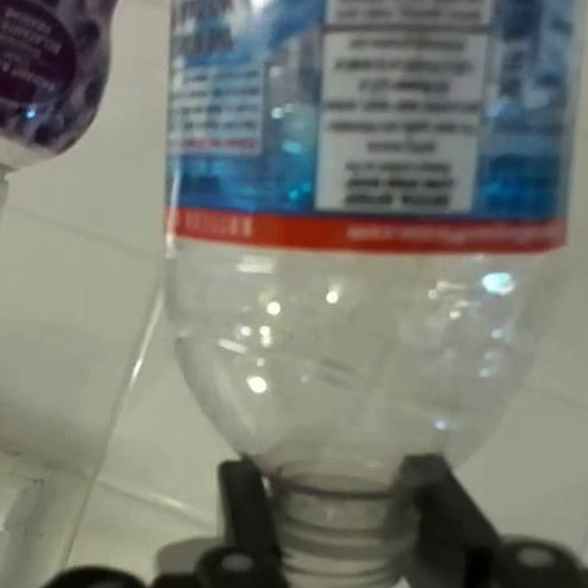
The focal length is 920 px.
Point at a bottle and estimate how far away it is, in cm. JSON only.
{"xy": [371, 61], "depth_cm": 11.1}
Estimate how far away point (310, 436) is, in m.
0.14
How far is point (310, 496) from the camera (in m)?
0.14
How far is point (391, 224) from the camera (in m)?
0.12
